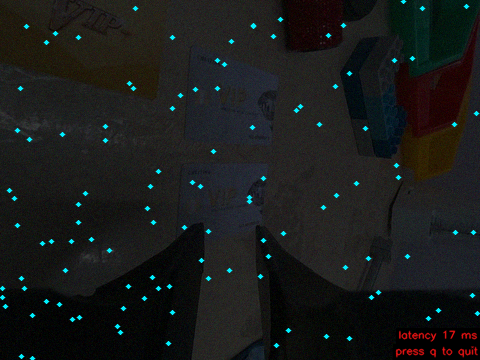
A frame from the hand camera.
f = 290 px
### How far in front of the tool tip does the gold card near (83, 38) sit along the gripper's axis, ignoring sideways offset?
Along the tool axis, the gold card near (83, 38) sits beyond the tool tip by 4.6 cm.

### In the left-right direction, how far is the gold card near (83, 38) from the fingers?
To be in line with the gold card near (83, 38), the fingertips should slide 5.9 cm to the left.

